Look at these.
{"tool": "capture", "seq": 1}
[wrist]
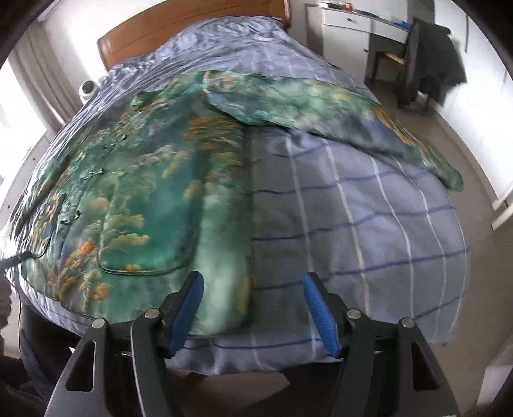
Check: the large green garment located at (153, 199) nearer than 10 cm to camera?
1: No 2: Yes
1

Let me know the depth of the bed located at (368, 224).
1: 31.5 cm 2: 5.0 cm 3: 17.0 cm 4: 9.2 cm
3

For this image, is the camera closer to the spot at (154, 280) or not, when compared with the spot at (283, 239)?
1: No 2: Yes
2

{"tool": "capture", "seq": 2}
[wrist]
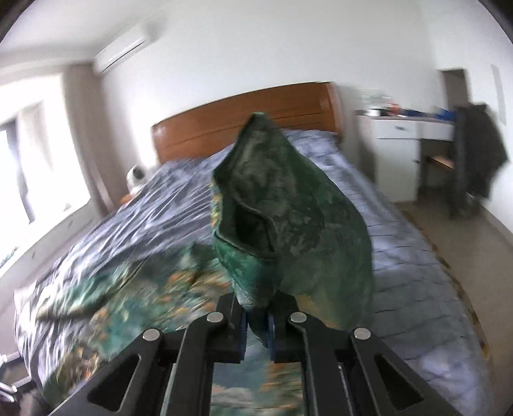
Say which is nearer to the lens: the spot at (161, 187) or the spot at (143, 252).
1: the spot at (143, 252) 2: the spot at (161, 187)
1

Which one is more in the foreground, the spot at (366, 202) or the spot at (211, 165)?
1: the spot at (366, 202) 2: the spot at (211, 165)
1

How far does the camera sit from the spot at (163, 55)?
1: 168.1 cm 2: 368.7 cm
1

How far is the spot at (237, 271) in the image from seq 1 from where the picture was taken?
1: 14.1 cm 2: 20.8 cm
1

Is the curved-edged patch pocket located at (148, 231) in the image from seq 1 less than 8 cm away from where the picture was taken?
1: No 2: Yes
1

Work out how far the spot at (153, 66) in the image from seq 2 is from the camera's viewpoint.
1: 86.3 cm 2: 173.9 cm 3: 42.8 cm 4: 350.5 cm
2

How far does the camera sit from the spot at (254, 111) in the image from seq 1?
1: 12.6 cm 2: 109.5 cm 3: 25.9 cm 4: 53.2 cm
3

